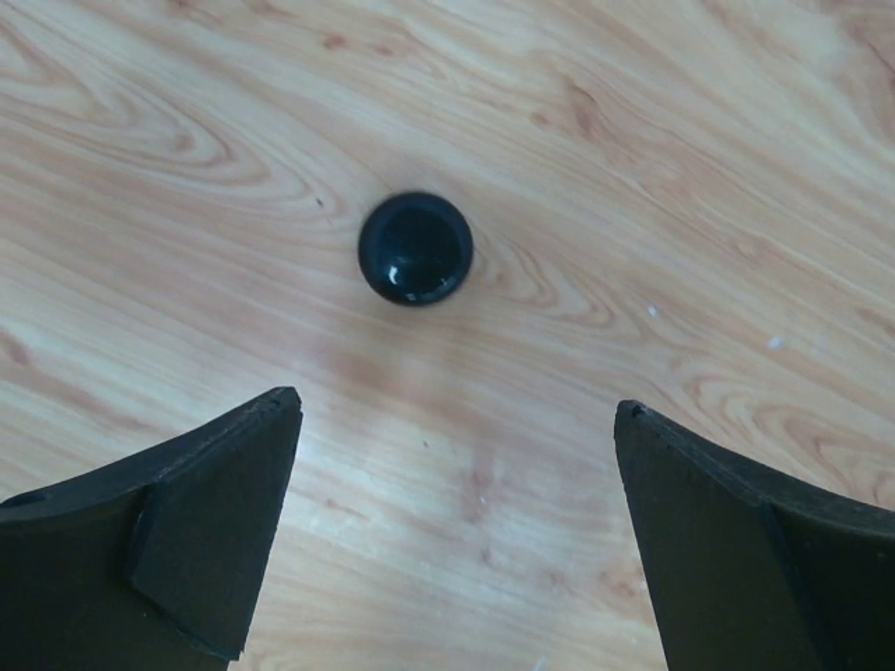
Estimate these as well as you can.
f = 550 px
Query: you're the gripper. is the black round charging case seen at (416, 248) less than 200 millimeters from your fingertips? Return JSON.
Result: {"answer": true}
